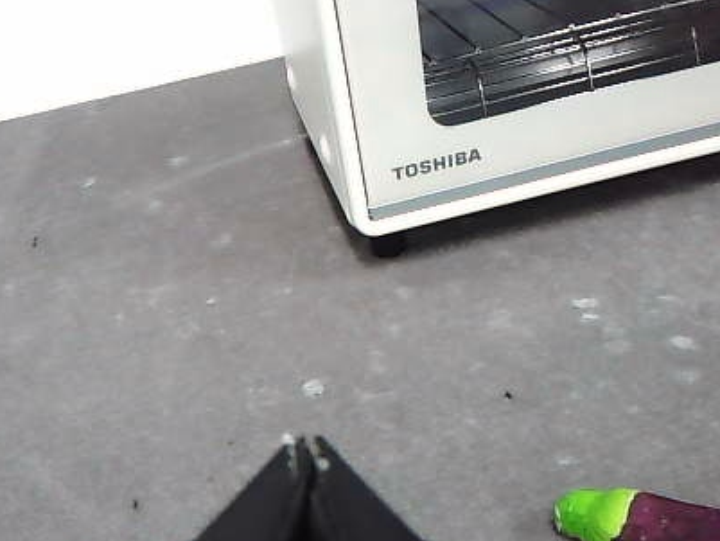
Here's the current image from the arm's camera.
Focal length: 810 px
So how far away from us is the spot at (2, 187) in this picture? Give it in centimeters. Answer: 58.7 cm.
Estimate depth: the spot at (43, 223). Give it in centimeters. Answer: 52.3 cm.
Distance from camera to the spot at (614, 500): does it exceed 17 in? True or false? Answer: False.
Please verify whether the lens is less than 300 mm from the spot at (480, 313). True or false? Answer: False.
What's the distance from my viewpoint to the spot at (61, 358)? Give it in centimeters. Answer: 38.6 cm.
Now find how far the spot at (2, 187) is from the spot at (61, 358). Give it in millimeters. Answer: 255 mm.
